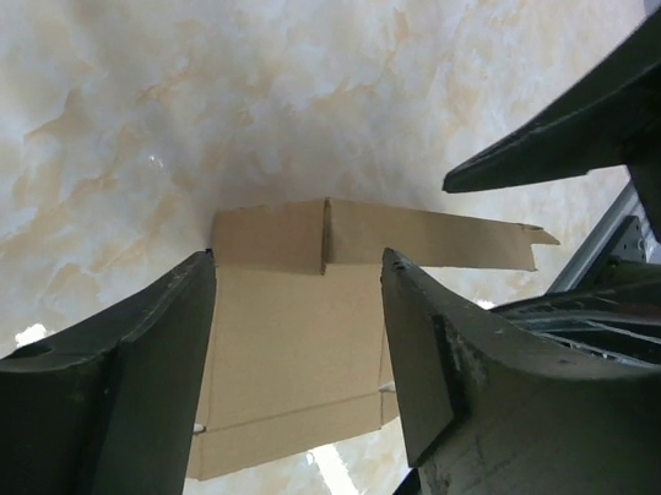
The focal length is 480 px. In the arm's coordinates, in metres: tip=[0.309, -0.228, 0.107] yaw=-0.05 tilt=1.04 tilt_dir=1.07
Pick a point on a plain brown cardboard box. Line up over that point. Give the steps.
Plain brown cardboard box: at (299, 359)
Where the gripper would land: (180, 245)
Offset right in the image ≈ 0.071 m
Offset up in the image ≈ -0.068 m
Image right, in the arm's axes = (cos(yaw), sin(yaw)) = (cos(-0.05), sin(-0.05)) = (0.999, -0.050)
Image up, in the arm's axes = (-sin(yaw), cos(yaw)) = (0.050, 0.999)
Move = offset right × image right + offset up × image up = 0.071 × (0.999, -0.050) + (-0.068) × (0.050, 0.999) = (0.068, -0.071) m
Target = tip + move = (0.309, -0.228) + (0.068, -0.071) = (0.377, -0.299) m
Distance to move = √(0.068² + (-0.071)²) = 0.098 m
Lined up to begin with (within 0.02 m)? 0.098 ≥ 0.02, so no
